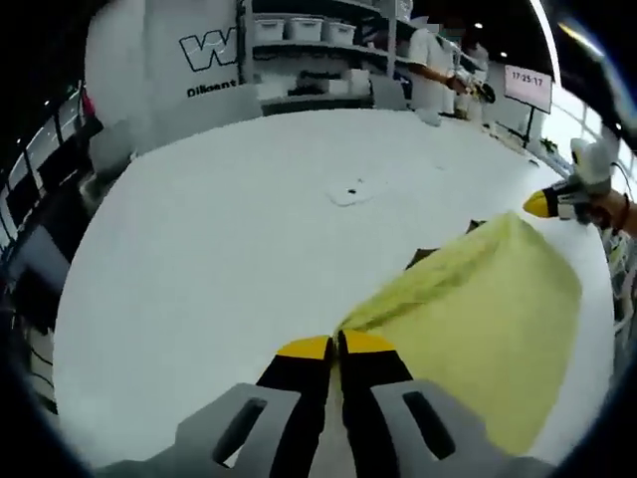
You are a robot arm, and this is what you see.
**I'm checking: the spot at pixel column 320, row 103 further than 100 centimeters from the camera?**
Yes.

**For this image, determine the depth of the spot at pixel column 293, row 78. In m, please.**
1.66 meters.

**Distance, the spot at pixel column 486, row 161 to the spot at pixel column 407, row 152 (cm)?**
30 centimeters.

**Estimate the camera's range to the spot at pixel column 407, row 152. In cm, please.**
40 centimeters.

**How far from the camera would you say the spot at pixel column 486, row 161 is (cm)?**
45 centimeters.

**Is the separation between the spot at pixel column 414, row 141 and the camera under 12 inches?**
No.

